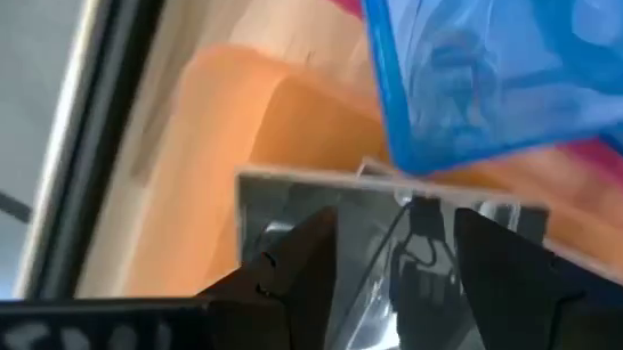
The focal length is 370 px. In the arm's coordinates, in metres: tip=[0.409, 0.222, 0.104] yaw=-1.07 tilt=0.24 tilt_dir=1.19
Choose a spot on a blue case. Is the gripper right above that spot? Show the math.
Blue case: pixel (548, 47)
Spot straight below the gripper: (411, 165)
Offset right in the image ~ 0.070 m
Offset up in the image ~ 0.063 m
Image right, in the arm's axes = (cos(yaw), sin(yaw)) = (cos(-1.07), sin(-1.07)) = (0.480, -0.877)
Image up, in the arm's axes = (-sin(yaw), cos(yaw)) = (0.877, 0.480)
Move = offset right * image right + offset up * image up = 0.070 * (0.480, -0.877) + 0.063 * (0.877, 0.480) = (0.089, -0.031) m
Target = tip + move = (0.409, 0.222) + (0.089, -0.031) = (0.498, 0.191) m
Length of the move = sqrt(0.089**2 + (-0.031)**2) = 0.094 m
Lined up (within 0.02 m)? 0.094 >= 0.02, so no
